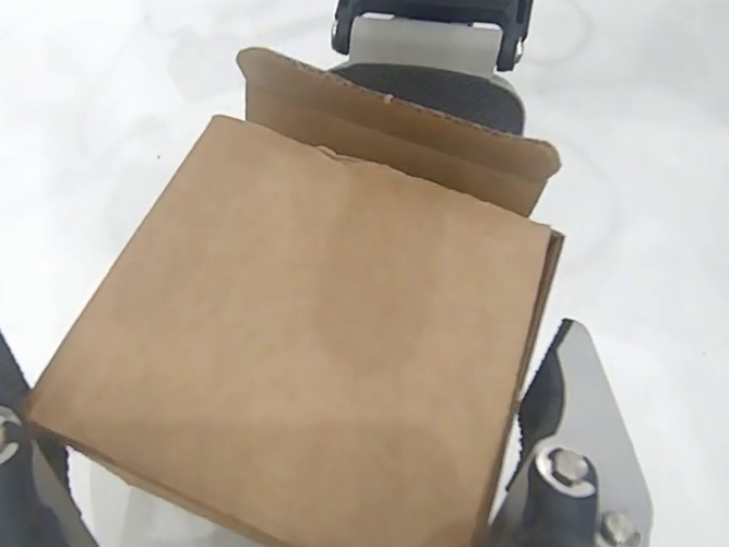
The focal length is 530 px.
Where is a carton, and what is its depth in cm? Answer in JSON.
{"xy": [308, 355], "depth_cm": 9.4}
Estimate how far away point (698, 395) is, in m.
0.172
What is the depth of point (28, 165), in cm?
22.0
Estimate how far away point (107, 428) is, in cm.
8.8
